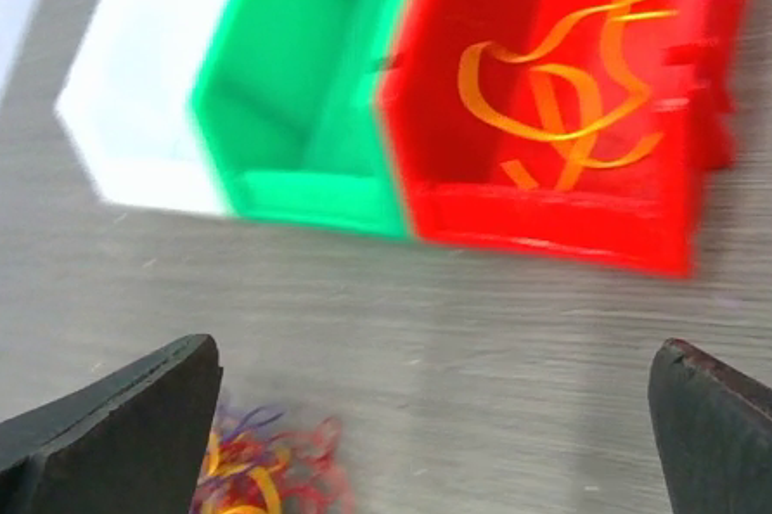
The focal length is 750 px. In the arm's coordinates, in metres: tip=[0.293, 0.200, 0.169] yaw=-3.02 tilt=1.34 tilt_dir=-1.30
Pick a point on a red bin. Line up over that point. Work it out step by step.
Red bin: at (532, 217)
Spot straight below the gripper: (661, 464)
Gap right in the image ≈ -0.027 m
Gap up in the image ≈ 0.088 m
Image right, in the arm's axes = (cos(yaw), sin(yaw)) = (cos(-3.02), sin(-3.02)) = (-0.993, -0.121)
Image up, in the arm's axes = (-sin(yaw), cos(yaw)) = (0.121, -0.993)
Move = gap right × image right + gap up × image up = -0.027 × (-0.993, -0.121) + 0.088 × (0.121, -0.993) = (0.037, -0.084) m
Target = tip + move = (0.293, 0.200) + (0.037, -0.084) = (0.330, 0.116) m
Distance to move = √(0.037² + (-0.084)²) = 0.092 m
Lined up before the move (within 0.02 m)? 0.092 ≥ 0.02, so no
